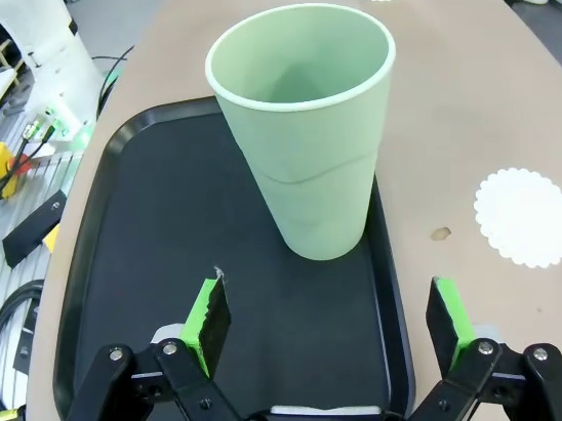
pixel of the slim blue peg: Slim blue peg not visible
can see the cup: 1
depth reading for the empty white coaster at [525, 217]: 27.9 centimeters
